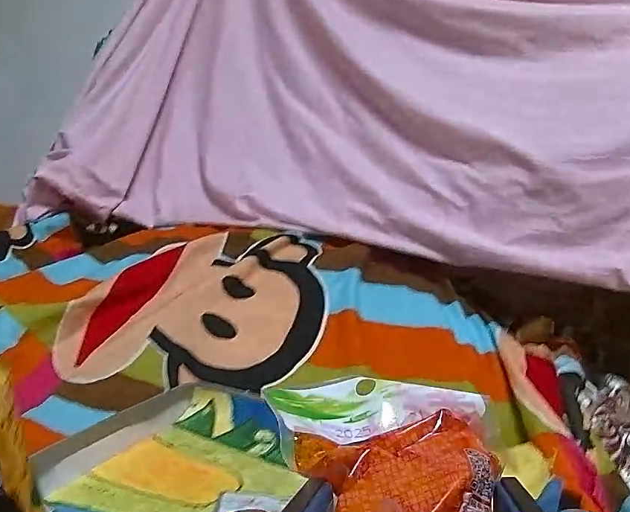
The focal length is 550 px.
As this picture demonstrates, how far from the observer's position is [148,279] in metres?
0.66

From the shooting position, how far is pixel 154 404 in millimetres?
478

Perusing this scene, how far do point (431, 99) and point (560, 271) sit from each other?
317mm

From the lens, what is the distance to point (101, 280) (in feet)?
2.24

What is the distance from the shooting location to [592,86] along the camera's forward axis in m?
0.68

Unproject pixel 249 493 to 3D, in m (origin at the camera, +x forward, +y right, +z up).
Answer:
(0.382, -0.053, -0.171)

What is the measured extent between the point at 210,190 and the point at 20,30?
1.00m

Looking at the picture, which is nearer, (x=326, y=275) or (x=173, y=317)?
(x=173, y=317)

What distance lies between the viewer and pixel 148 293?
646 mm

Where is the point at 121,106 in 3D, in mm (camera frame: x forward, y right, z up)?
(1003, -376, 294)

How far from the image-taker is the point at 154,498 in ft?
1.21

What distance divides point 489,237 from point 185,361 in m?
0.41

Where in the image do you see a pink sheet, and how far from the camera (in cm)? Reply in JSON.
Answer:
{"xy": [481, 126], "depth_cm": 73.3}

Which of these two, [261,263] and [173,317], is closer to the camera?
[173,317]

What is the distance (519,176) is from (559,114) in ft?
0.36

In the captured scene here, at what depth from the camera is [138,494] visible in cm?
37.1

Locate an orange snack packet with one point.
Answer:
(414, 499)

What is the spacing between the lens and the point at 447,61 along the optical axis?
2.665 ft

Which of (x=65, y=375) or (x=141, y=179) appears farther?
(x=141, y=179)
